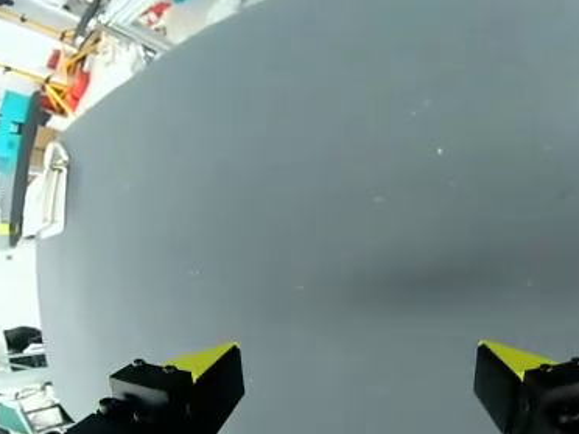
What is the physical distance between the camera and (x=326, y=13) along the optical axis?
0.963ft

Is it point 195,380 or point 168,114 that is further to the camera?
point 168,114

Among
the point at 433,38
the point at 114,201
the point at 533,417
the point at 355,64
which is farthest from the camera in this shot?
the point at 114,201

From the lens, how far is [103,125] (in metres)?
0.520

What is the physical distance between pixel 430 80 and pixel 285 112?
0.441 feet

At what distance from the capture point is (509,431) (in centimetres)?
6.5

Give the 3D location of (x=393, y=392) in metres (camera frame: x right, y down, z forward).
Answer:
(0.075, 0.138, 0.222)

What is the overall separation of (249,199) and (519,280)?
23.9cm

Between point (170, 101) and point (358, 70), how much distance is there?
0.263m

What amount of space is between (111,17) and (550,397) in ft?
3.539

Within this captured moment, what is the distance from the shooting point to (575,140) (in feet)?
0.550

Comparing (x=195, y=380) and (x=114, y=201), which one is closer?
(x=195, y=380)

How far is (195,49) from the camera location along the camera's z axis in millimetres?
398

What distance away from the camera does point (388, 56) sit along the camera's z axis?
0.830ft

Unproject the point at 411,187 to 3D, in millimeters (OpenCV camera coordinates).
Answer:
(90, -23, 232)

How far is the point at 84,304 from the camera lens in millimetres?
500

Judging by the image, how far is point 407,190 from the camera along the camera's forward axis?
0.234 metres

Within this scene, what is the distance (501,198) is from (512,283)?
62 millimetres

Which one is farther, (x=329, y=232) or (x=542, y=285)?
(x=329, y=232)

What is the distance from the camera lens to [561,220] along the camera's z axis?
6.73 inches

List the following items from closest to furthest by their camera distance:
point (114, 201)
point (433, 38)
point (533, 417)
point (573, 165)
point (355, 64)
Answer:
point (533, 417) → point (573, 165) → point (433, 38) → point (355, 64) → point (114, 201)

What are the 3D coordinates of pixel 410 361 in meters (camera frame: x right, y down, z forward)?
(0.087, 0.110, 0.219)

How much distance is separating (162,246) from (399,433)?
1.042ft
